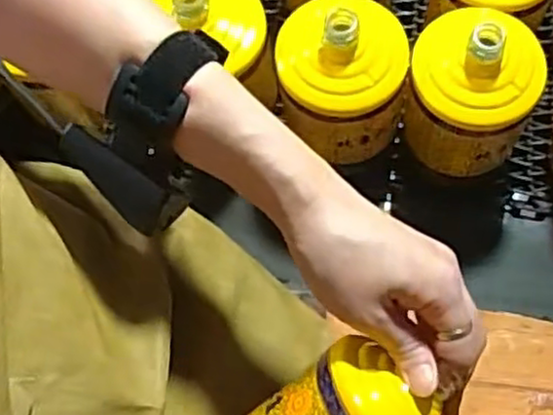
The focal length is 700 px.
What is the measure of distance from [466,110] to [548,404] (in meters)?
0.255

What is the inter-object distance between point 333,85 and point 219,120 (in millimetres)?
184

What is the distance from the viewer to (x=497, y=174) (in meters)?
0.627

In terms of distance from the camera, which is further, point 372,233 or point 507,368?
point 507,368

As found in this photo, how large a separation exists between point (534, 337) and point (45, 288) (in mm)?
399

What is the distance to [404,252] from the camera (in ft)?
1.163

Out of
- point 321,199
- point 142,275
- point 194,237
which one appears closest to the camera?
point 321,199

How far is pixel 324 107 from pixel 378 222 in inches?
7.18

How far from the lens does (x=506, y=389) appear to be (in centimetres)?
56.4

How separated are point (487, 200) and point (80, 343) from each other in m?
0.394

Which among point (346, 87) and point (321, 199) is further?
point (346, 87)

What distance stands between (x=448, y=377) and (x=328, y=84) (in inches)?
9.52

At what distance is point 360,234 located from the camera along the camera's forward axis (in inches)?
13.83

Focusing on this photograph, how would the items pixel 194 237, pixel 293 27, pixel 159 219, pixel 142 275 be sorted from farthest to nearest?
pixel 293 27 → pixel 194 237 → pixel 142 275 → pixel 159 219

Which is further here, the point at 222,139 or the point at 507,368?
the point at 507,368

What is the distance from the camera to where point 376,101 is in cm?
51.8

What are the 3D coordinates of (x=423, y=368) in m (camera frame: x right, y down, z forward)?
(0.077, 0.085, 0.362)

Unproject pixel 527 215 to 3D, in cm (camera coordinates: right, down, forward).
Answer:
(22.7, 0.7, 62.0)

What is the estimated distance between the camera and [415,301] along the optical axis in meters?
0.353

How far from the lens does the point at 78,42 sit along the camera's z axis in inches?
13.89

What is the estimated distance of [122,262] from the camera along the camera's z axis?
44.5 centimetres

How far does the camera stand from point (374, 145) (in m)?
0.582

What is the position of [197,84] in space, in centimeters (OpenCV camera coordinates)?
(-3.8, -5.9, 35.3)
